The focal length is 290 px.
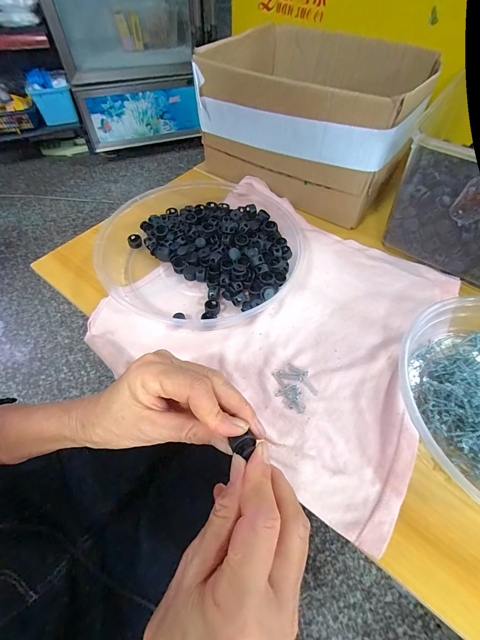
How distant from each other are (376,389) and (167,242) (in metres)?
0.29

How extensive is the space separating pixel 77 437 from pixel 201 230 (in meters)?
0.26

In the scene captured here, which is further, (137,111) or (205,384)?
(137,111)

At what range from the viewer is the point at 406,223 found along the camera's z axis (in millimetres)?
338

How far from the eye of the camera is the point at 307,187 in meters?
0.40

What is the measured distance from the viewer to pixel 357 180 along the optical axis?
35.6cm

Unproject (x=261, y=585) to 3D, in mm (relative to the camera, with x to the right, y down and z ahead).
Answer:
(10, 123, 134)

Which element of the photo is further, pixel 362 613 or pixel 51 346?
pixel 51 346

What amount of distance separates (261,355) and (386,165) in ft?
0.94

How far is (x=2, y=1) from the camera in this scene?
3.413ft

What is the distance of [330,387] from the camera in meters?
0.28

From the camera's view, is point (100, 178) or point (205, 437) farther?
point (100, 178)

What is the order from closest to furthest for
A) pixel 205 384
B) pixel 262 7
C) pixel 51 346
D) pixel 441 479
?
1. pixel 205 384
2. pixel 441 479
3. pixel 262 7
4. pixel 51 346

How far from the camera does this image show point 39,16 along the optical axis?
111.9cm

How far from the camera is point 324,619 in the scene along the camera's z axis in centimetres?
57.6

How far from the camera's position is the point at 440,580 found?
0.20 meters

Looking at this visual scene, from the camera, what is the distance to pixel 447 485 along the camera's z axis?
0.23 m

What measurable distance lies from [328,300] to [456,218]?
0.15 metres

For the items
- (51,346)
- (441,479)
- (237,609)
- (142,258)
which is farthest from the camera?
(51,346)

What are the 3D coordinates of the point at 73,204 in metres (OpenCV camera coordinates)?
(-0.734, -0.511, 1.281)

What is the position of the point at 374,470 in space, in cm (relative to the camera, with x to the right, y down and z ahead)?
(11.0, 12.3, 23.8)

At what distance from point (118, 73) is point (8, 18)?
0.41m

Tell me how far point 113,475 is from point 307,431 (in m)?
0.26
